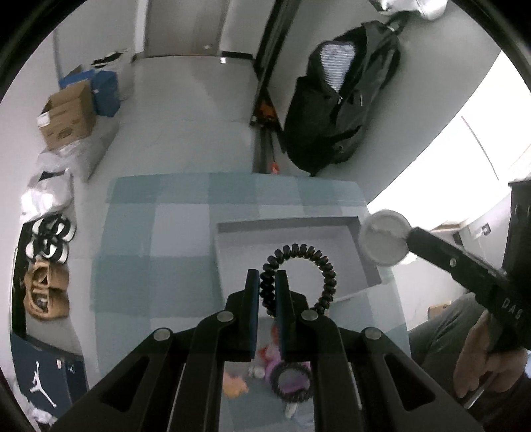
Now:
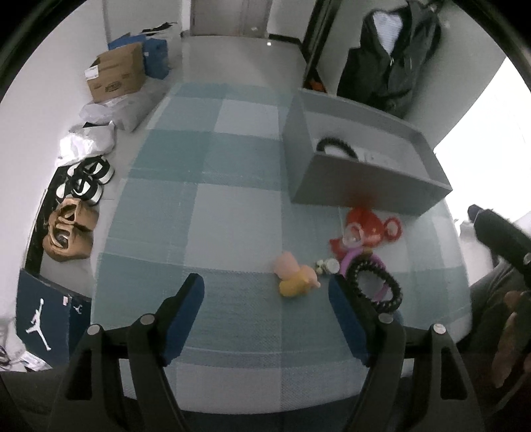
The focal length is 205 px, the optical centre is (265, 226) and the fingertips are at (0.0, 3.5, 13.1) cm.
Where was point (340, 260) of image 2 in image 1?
[265, 367]
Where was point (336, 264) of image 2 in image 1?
[262, 371]
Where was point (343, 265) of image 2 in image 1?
[267, 372]
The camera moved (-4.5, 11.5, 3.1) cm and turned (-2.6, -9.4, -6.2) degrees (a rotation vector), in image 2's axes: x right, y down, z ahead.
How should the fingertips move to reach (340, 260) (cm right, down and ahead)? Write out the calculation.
In image 1: (265, 367)
Lens distortion: too large to triangulate
Depth ≈ 16.4 cm
Right of the camera ≈ 6.4 cm
Down from the camera ≈ 2.9 cm
Offset = (right, down, depth) − fingertips = (6.4, 2.9, 16.4) − (0.0, 3.5, 13.1) = (6.4, -0.6, 3.3) cm
Would the fingertips close on that exact spot? no
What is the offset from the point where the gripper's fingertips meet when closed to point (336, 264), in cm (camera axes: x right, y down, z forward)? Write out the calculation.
In image 1: (262, 371)
Lens distortion: too large to triangulate
Depth ≈ 15.2 cm
Right of the camera ≈ 5.6 cm
Down from the camera ≈ 2.9 cm
Offset = (right, down, depth) − fingertips = (5.6, 2.9, 15.2) − (0.0, 3.5, 13.1) = (5.6, -0.6, 2.1) cm
Would the fingertips close on that exact spot? no
